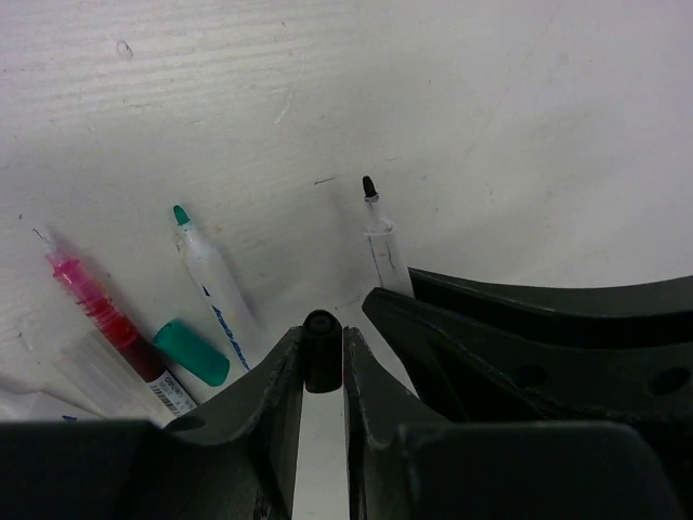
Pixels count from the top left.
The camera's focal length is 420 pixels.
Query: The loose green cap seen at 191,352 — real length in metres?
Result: About 0.034 metres
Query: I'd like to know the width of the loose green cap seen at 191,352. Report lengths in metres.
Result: About 0.013 metres
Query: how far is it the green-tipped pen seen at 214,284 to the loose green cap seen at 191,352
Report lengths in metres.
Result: About 0.028 metres
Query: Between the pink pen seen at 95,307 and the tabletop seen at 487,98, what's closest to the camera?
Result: The pink pen
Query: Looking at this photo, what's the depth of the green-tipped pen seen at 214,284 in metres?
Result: About 0.166 metres
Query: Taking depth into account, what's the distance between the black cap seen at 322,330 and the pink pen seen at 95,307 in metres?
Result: About 0.080 metres
